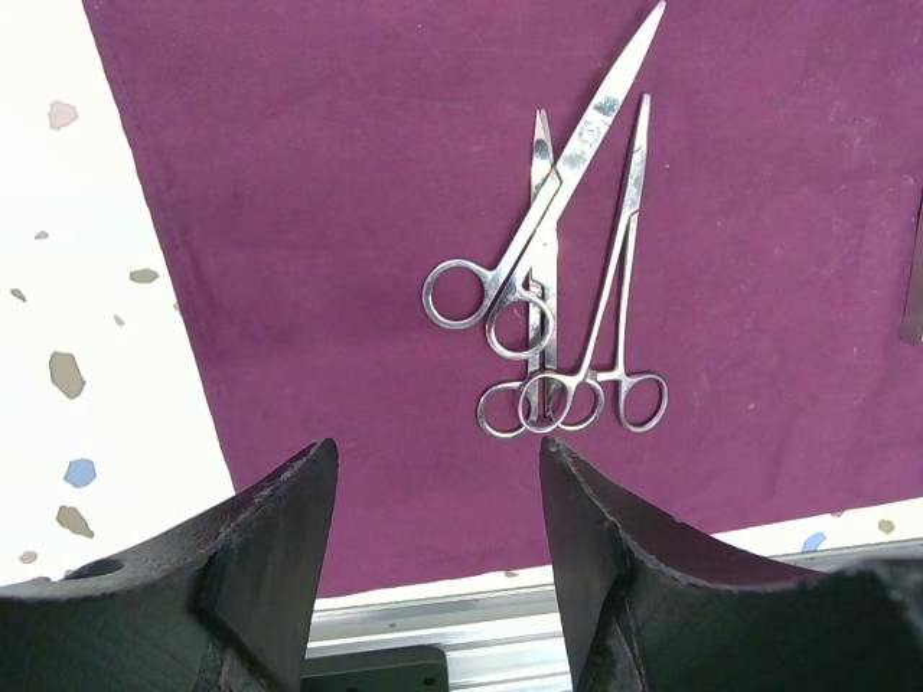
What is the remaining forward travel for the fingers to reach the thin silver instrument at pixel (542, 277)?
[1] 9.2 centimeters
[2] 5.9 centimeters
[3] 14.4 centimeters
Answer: [1] 9.2 centimeters
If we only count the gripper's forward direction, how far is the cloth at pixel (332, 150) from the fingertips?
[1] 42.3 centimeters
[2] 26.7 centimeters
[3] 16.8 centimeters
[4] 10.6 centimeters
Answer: [4] 10.6 centimeters
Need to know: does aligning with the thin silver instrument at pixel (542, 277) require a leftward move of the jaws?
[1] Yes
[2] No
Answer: [2] No
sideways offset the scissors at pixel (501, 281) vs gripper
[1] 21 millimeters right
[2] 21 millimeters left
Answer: [1] 21 millimeters right
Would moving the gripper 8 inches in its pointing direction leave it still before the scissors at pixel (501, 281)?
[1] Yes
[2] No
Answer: [2] No
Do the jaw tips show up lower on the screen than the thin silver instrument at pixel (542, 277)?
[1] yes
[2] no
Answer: [1] yes
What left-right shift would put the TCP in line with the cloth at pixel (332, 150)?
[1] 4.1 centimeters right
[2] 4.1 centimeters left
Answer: [2] 4.1 centimeters left
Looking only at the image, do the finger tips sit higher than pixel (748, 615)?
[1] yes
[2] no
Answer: [1] yes
